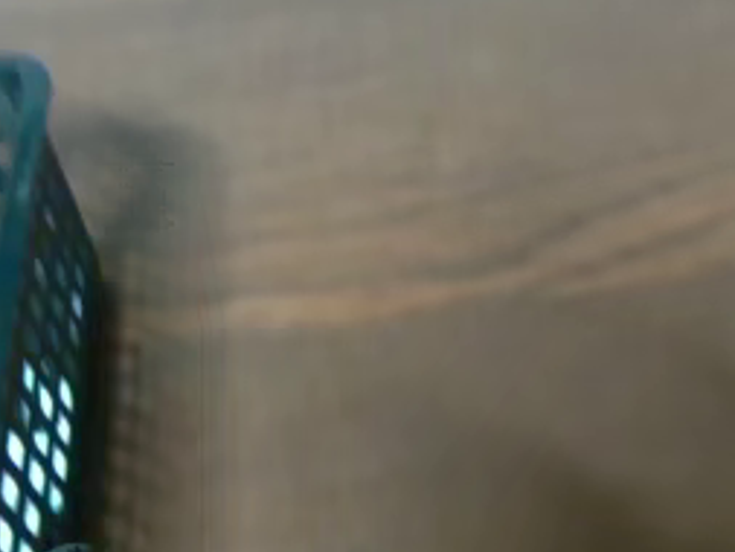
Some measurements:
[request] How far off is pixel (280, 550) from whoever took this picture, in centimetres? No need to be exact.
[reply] 29 centimetres
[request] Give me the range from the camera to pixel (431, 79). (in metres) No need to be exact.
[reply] 0.42 metres
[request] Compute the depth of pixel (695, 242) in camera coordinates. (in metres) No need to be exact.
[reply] 0.34 metres
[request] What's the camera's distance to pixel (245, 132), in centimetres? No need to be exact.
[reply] 41 centimetres
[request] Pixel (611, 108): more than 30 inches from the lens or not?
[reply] no
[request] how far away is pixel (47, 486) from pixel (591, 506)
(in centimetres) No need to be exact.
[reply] 16 centimetres
